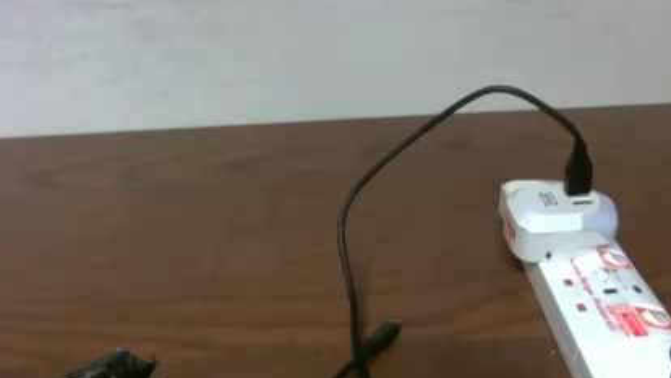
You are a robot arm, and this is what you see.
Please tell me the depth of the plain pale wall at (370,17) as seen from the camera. 56.1 cm
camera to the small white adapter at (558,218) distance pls 31.8 cm
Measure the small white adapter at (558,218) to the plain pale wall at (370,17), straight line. 33.1 cm
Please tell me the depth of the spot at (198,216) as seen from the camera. 46.9 cm
